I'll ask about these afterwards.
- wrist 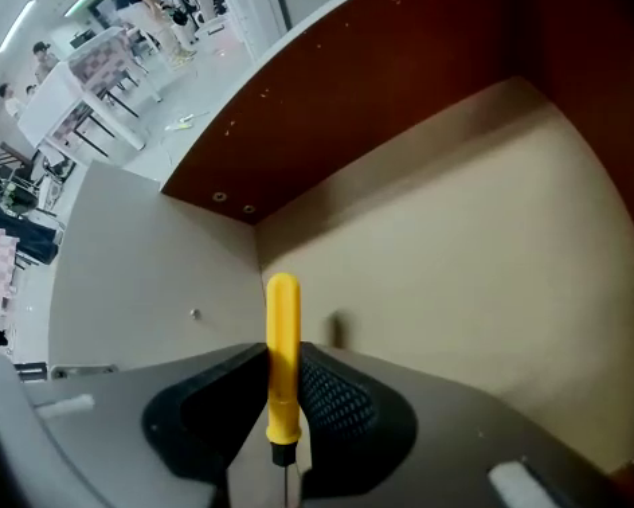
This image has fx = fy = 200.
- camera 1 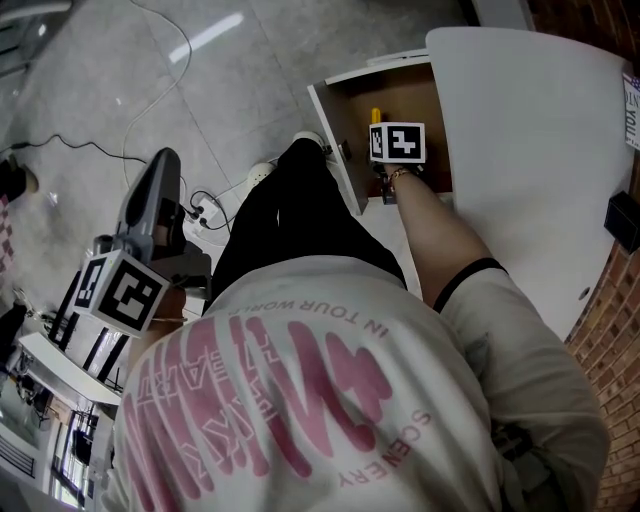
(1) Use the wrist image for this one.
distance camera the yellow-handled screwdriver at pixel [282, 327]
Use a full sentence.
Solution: The yellow-handled screwdriver at pixel [282, 327] appears at a camera distance of 10.6 cm.
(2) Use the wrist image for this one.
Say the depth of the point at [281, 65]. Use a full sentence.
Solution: The depth at the point at [281, 65] is 7.4 cm.
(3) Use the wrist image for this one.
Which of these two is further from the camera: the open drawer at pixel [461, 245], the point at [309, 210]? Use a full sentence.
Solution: Comparing the point at [309, 210] and the open drawer at pixel [461, 245], the more distant object is the point at [309, 210].
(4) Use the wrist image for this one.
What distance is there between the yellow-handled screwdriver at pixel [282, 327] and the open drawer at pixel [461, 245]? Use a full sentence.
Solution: In the real scene, the yellow-handled screwdriver at pixel [282, 327] and the open drawer at pixel [461, 245] are separated by 11.2 cm, point to point.
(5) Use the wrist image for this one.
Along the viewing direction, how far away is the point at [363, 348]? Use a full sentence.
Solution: The point at [363, 348] sits 13.0 cm from the camera.
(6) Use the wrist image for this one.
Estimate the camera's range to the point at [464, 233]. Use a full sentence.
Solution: Along the camera's viewing axis, the point at [464, 233] is 10.9 cm out.
